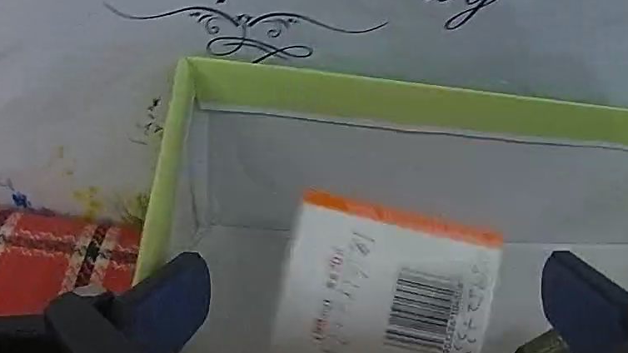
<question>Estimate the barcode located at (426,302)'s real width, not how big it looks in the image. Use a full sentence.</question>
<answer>The width across the barcode located at (426,302) works out to 1.6 cm.</answer>
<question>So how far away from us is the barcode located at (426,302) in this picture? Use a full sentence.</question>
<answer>The barcode located at (426,302) is at a depth of 13.6 cm.</answer>
